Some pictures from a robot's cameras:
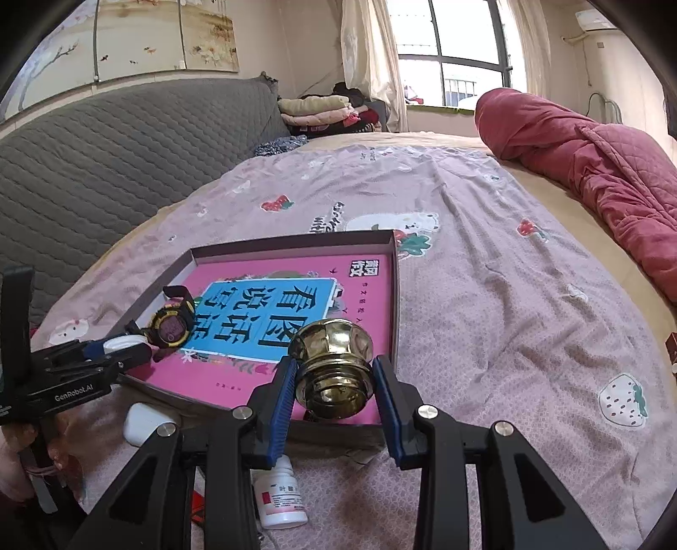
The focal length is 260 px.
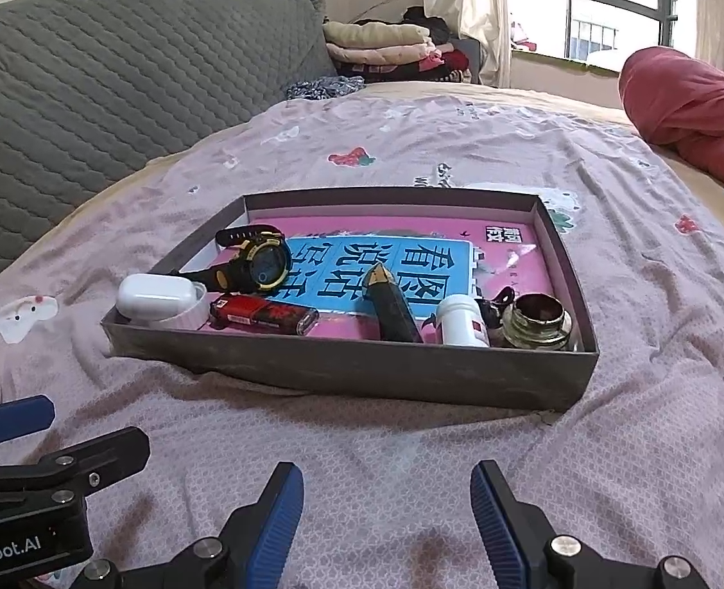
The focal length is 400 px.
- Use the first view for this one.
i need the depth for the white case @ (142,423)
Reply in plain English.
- The image puts the white case @ (142,423) at a depth of 6 in.
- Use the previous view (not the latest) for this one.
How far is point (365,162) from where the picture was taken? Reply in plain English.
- The estimated depth of point (365,162) from the camera is 27 in.
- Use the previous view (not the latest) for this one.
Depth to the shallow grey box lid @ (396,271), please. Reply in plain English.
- The shallow grey box lid @ (396,271) appears at a camera distance of 9 in.
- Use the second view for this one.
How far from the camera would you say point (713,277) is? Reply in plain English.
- The range from the camera to point (713,277) is 11 in.
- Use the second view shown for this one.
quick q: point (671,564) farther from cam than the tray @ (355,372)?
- No.
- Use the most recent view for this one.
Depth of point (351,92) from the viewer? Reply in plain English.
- From the look of it, point (351,92) is 57 in from the camera.
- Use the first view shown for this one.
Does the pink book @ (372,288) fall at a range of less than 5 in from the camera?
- No.
